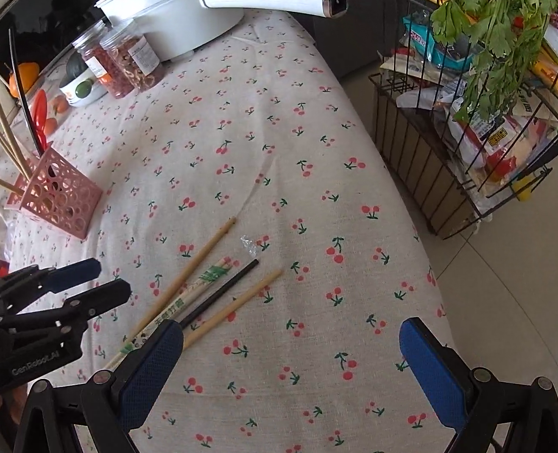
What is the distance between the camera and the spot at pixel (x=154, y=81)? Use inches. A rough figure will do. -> 13
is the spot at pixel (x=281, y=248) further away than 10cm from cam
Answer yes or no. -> yes
